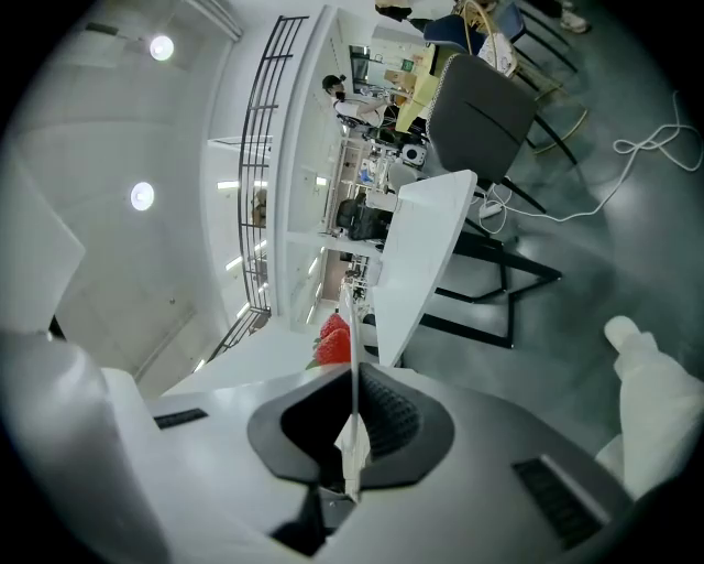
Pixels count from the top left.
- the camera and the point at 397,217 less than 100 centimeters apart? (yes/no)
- Yes.
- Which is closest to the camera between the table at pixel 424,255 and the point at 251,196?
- The table at pixel 424,255.
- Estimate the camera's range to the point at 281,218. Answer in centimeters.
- ~326.3 centimeters.
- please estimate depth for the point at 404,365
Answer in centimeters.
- ~191.4 centimeters.
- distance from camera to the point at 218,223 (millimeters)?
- ~4545 millimeters.
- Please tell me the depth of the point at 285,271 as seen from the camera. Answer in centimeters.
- ~388.9 centimeters.
